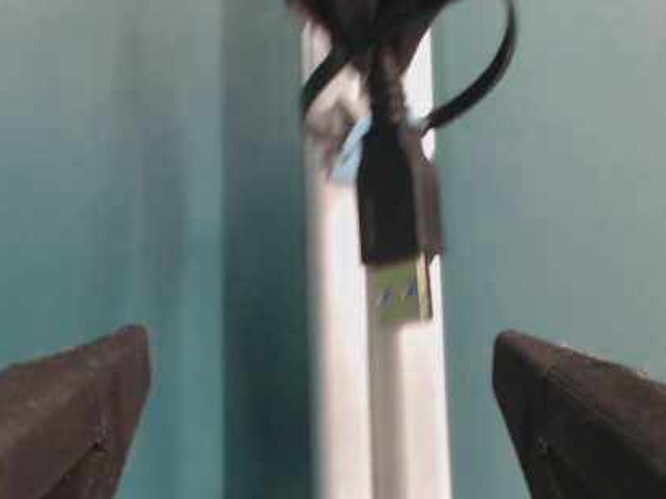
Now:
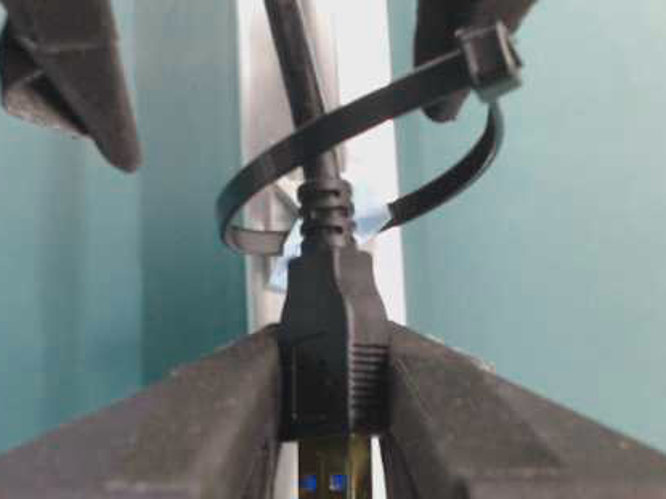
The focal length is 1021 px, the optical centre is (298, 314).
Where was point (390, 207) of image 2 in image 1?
[429, 116]
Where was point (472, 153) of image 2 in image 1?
[490, 67]
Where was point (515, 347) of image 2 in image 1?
[520, 252]
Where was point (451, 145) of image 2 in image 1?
hidden
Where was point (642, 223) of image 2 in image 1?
[622, 159]
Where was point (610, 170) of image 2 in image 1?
[597, 117]
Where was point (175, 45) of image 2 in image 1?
[251, 9]
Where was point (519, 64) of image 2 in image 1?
out of view
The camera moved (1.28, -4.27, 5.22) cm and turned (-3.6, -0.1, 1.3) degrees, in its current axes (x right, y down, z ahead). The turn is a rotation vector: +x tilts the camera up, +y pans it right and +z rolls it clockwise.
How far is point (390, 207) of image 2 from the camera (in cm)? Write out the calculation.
In image 1: (429, 116)
Lens distortion: small
With the camera's turn undone = (429, 116) rotated by (3.6, 0.1, -1.3) degrees = (427, 45)
Shift in y = 45 − 207 = -162 px
Pixels from centre = 45 − 314 = -269 px
Depth = (focal length × move down − pixels from centre × move ahead) ÷ shift = (1021 × (-4.27) − (-269) × 5.22) ÷ (-162) = (-4359.67 − (-1404.18)) ÷ (-162) = -2955.49 ÷ (-162) = 18.2 cm
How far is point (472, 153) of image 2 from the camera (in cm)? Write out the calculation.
In image 1: (490, 67)
Lens distortion: small
With the camera's turn undone = (490, 67) rotated by (3.6, 0.1, -1.3) degrees = (489, -7)
Shift in y = -7 − 153 = -160 px
Pixels from centre = -7 − 314 = -321 px
Depth = (focal length × move down − pixels from centre × move ahead) ÷ shift = (1021 × (-4.27) − (-321) × 5.22) ÷ (-160) = (-4359.67 − (-1675.62)) ÷ (-160) = -2684.05 ÷ (-160) = 16.8 cm
